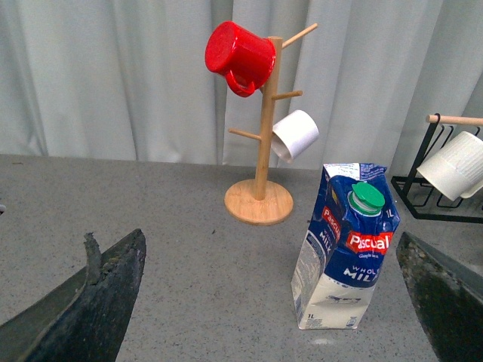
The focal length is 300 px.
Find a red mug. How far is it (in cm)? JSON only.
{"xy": [241, 56], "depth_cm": 37.4}
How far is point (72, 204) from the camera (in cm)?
54.9
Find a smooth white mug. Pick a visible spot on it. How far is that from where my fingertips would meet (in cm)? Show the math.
Where the fingertips would meet: at (271, 240), depth ~ 10.2 cm
Smooth white mug: at (296, 135), depth ~ 49.4 cm
Forward = object depth - fingertip depth = 49.4 - 10.2 = 39.2 cm
Right of the fingertips ~ 8.0 cm
Down from the fingertips ~ -10.1 cm
Total distance = sqrt(forward**2 + right**2 + down**2) = sqrt(39.2**2 + 8.0**2 + (-10.1)**2) = 41.3 cm
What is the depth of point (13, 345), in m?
0.056
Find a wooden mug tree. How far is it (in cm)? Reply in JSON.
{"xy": [260, 135], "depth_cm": 49.5}
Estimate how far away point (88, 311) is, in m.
0.068
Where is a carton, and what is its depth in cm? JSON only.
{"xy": [346, 250], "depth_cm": 28.1}
